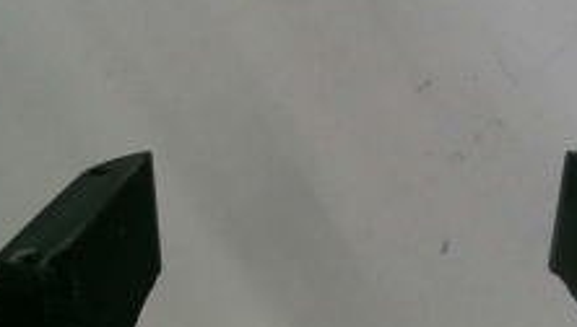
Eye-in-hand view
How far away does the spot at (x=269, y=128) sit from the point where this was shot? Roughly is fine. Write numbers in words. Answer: Nineteen centimetres
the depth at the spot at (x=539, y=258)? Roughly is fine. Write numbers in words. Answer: Twenty centimetres
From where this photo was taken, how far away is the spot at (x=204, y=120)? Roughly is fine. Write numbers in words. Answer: Nineteen centimetres
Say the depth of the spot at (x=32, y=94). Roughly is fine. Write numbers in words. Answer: Eighteen centimetres
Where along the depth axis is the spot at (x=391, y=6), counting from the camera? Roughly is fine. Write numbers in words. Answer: Nineteen centimetres
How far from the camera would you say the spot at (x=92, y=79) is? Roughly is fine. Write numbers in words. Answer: Eighteen centimetres
